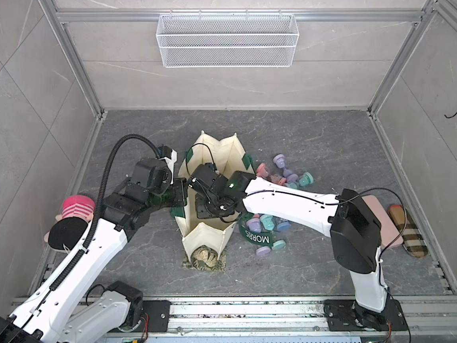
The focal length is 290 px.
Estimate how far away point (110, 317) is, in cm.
58.3
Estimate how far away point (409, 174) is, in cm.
107.8
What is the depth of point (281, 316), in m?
0.765
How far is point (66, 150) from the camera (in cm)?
102.4
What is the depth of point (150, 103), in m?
1.249
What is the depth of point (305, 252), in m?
0.864
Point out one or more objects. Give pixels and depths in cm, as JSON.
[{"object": "white wire mesh basket", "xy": [275, 41], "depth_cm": 91.1}, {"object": "aluminium base rail", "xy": [187, 325], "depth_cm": 74.3}]
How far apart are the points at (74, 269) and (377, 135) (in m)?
1.146
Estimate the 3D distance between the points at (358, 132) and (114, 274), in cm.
100.4
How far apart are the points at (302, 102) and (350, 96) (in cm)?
20.1
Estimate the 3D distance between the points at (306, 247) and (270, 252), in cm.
11.4
